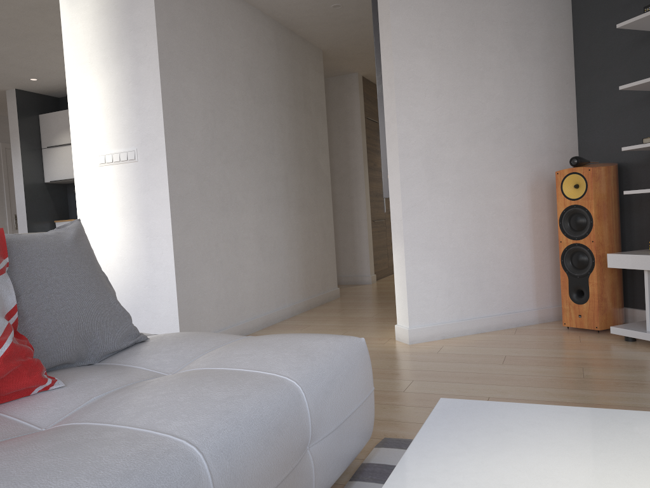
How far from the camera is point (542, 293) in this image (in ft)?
12.6

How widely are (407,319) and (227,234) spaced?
138cm

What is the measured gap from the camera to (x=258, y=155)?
4.37 m

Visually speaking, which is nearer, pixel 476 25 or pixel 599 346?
pixel 599 346

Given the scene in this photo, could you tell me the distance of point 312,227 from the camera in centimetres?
525

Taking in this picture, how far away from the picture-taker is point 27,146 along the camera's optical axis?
21.2 feet

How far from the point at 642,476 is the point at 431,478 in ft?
0.86

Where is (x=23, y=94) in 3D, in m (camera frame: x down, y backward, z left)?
(-1.70, -6.43, 3.44)

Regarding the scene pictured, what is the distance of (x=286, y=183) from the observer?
15.8 ft

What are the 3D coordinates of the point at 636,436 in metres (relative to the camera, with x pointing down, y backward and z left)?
(0.29, -0.83, -0.46)

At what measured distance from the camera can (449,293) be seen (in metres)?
3.57

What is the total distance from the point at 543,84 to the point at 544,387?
2246 mm

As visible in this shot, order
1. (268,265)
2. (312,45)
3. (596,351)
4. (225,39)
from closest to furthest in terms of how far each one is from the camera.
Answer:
(596,351)
(225,39)
(268,265)
(312,45)

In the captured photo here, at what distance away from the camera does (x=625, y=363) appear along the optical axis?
2.75 m

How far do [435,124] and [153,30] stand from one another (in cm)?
180

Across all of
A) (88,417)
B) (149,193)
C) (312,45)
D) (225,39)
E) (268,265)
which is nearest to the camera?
(88,417)

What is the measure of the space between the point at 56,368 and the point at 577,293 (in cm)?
303

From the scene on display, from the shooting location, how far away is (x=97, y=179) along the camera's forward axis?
359 centimetres

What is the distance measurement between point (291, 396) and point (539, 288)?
294cm

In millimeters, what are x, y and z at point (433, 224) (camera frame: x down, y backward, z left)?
(-121, -3521, -677)

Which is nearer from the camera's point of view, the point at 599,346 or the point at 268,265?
the point at 599,346

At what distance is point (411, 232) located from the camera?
347cm

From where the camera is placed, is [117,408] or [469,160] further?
[469,160]
